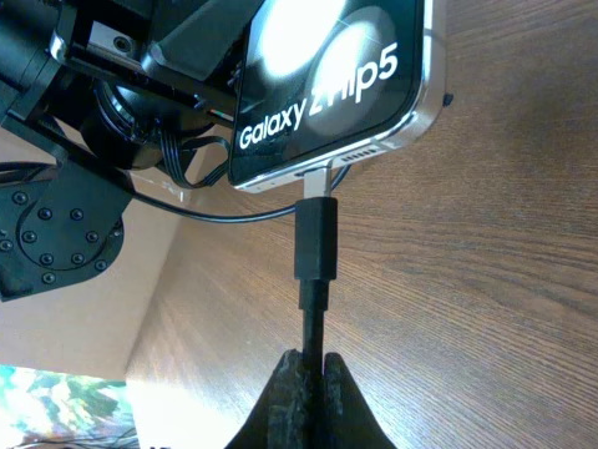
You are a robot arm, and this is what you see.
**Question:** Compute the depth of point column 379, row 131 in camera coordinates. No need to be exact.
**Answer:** 77mm

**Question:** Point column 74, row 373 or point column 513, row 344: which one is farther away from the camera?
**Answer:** Point column 74, row 373

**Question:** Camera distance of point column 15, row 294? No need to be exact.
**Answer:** 211mm

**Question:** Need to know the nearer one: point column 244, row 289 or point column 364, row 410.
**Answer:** Point column 364, row 410

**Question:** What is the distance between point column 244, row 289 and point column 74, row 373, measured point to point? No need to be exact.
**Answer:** 542mm

